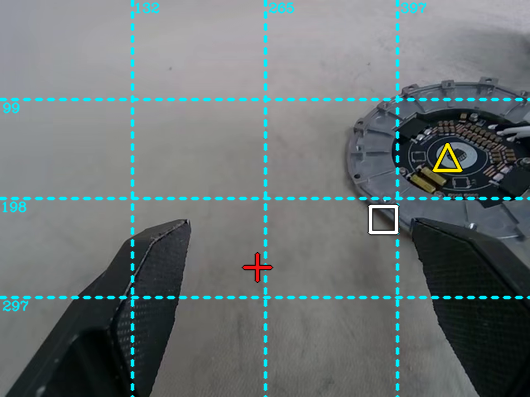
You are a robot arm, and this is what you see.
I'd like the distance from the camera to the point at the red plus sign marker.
108 mm
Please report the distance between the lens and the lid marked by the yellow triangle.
124 mm
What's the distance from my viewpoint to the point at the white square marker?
116 mm
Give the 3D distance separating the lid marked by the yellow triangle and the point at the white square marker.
37 mm
